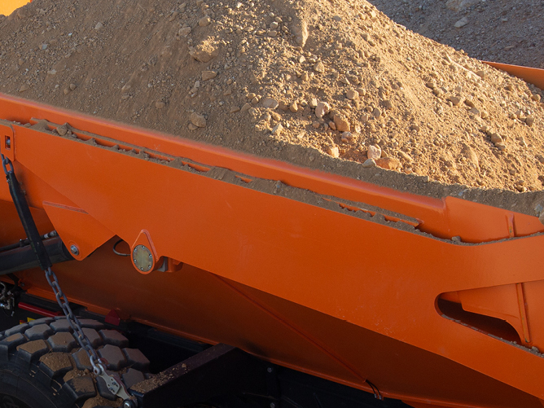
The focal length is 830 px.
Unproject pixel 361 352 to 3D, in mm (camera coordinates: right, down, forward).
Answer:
(288, 495, 2849)

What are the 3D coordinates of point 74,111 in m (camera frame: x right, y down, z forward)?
(-0.73, -0.34, 3.03)

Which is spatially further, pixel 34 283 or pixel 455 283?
pixel 34 283

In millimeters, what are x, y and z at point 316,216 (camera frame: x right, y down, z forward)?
(122, 38, 2503)

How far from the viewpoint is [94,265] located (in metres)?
3.29

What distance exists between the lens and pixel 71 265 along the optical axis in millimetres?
3410

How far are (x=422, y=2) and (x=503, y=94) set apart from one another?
29.0 ft

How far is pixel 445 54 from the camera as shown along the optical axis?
3807 mm

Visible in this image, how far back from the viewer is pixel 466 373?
2.65 m

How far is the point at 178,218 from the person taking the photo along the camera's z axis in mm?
2743

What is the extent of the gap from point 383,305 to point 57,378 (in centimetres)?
130

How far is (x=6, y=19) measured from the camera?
3577 mm

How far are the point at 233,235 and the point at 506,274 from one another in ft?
2.63

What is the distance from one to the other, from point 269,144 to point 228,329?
876mm

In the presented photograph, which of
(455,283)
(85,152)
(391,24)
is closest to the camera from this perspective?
(455,283)

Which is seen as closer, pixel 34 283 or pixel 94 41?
pixel 94 41

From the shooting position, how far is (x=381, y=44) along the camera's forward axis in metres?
3.36

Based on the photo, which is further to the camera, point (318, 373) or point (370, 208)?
point (318, 373)

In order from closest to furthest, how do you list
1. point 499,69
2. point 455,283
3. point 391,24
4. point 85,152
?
point 455,283
point 85,152
point 391,24
point 499,69

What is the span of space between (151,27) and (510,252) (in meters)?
1.63

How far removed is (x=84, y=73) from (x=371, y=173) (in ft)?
4.14

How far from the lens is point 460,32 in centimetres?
1116

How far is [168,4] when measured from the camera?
3.28 meters
